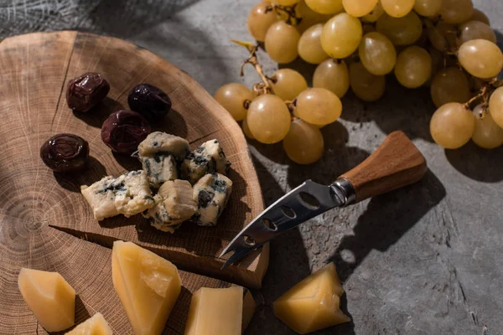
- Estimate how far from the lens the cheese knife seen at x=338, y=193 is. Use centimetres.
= 43.9
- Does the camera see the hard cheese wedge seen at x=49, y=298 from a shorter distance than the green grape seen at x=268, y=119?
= Yes.
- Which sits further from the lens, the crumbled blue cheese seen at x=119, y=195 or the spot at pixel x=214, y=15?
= spot at pixel x=214, y=15
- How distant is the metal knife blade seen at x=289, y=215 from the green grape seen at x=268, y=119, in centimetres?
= 6.4
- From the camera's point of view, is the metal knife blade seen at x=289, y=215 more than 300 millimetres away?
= Yes.
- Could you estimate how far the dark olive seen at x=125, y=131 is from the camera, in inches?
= 17.4
